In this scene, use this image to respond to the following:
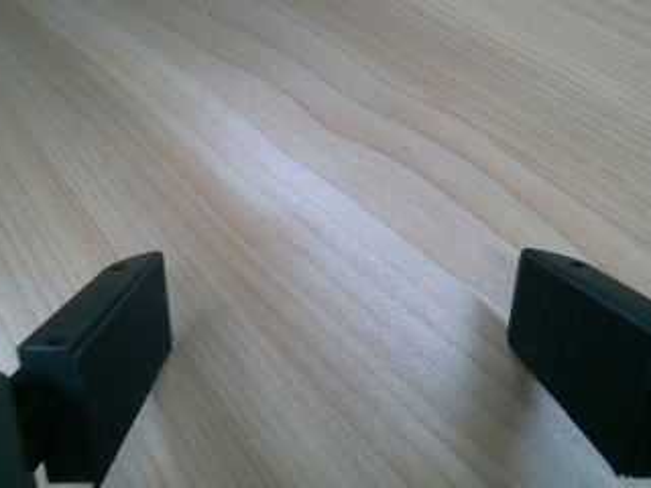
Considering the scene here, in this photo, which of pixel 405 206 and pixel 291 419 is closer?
pixel 291 419

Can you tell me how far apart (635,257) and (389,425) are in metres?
0.078

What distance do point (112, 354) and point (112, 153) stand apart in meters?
0.080

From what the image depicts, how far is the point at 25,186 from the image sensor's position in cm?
11.8

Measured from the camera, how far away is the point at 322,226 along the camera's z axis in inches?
4.59

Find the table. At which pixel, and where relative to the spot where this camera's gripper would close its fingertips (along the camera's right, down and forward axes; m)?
(308, 184), offset (-0.007, -0.023, 0.010)

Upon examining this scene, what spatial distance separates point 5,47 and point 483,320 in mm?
175

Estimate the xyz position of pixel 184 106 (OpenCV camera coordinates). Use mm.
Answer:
(-44, -43, 135)

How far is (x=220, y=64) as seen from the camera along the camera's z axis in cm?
14.5

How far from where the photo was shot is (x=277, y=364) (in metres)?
0.099

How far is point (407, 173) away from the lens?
12.7 centimetres

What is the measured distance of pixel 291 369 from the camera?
0.099 meters

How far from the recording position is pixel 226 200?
119 millimetres

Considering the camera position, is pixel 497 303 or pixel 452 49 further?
pixel 452 49

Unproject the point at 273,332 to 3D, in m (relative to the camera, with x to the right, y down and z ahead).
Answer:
(-0.012, 0.021, 0.102)

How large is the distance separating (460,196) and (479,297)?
0.030 m

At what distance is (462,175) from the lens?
5.01 inches

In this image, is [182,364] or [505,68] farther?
[505,68]
